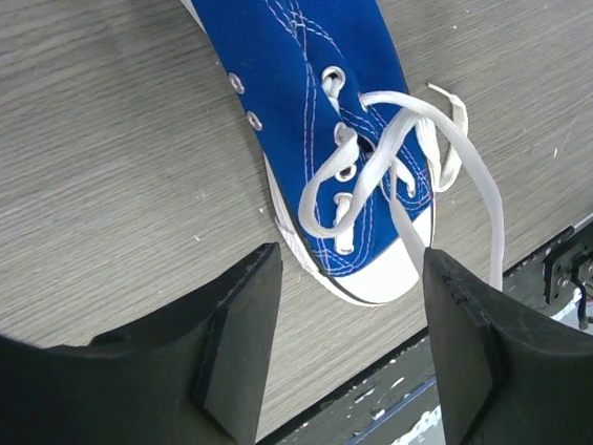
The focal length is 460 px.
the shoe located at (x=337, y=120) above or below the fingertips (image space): above
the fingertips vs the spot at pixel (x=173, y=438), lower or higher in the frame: higher
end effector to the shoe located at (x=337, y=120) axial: 0.051 metres
